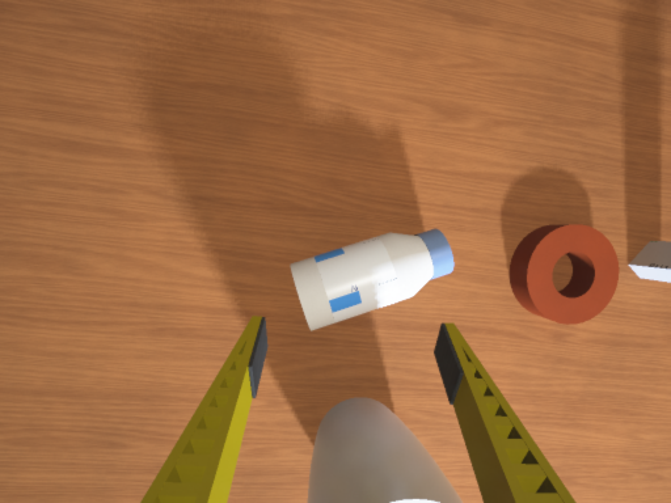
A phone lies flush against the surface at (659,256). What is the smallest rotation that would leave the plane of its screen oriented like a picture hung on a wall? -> 0°.
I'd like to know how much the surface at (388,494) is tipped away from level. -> 90°.
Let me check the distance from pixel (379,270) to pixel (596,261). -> 6.3 inches.
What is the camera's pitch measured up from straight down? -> 8°.
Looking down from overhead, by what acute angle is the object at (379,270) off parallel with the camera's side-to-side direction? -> 17°.
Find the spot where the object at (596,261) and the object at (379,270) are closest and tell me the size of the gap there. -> 2.2 inches.
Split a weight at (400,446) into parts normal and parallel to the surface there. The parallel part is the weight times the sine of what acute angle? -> 87°.
